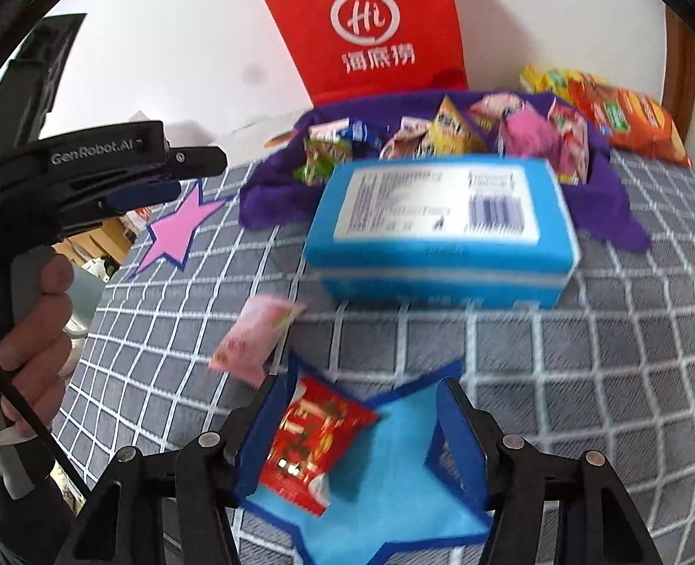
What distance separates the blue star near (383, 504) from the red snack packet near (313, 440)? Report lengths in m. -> 0.051 m
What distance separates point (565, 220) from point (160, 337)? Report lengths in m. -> 0.335 m
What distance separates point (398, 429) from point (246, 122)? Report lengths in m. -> 0.599 m
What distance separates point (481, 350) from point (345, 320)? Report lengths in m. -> 0.089 m
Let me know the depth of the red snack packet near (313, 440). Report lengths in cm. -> 13.4 cm
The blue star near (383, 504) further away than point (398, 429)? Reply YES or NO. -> NO
